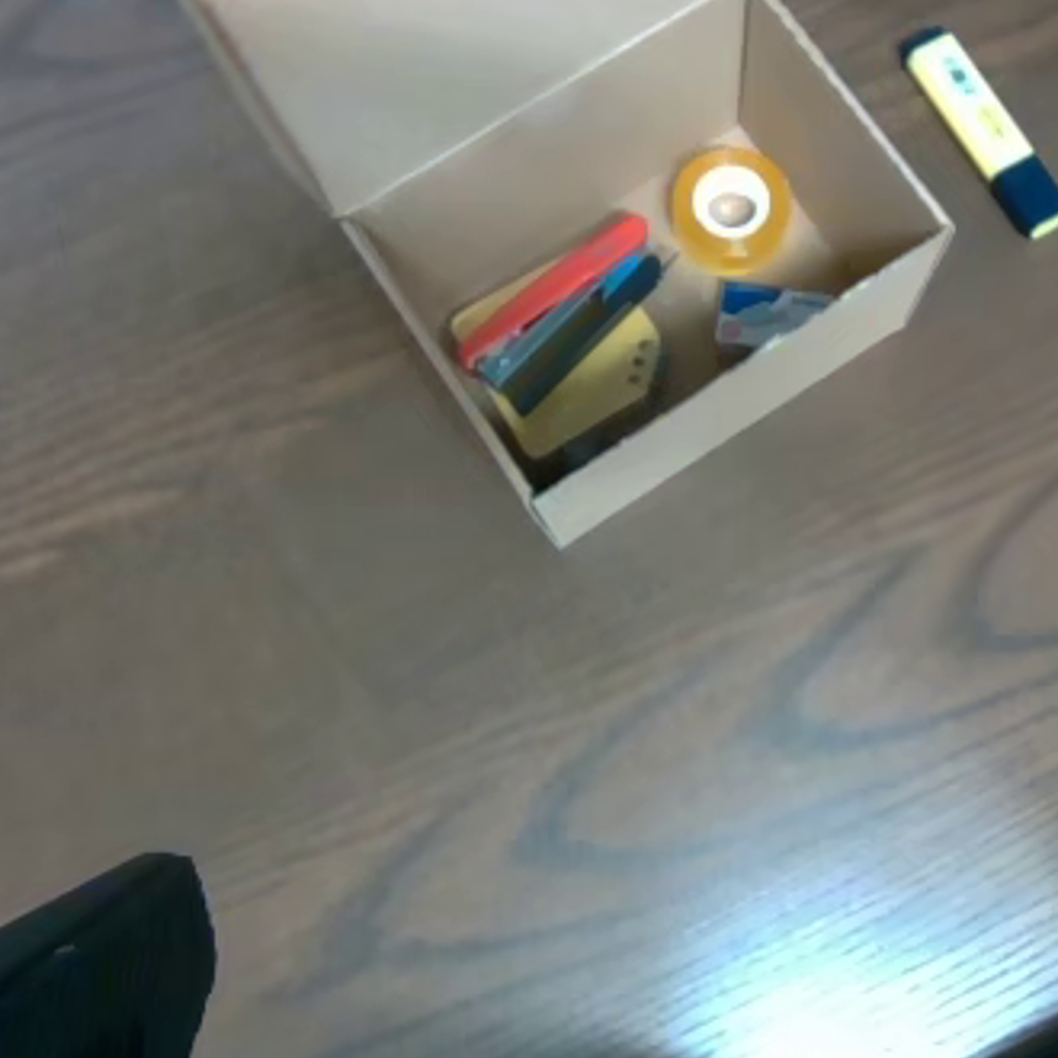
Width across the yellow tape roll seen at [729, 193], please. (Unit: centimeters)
5.6 centimeters.
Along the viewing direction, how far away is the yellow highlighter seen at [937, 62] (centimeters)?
49.8 centimeters.
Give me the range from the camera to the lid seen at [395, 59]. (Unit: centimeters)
40.9 centimeters.
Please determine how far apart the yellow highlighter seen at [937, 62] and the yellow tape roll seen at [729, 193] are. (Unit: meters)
0.121 meters.
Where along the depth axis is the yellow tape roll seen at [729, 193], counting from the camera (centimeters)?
48.9 centimeters.
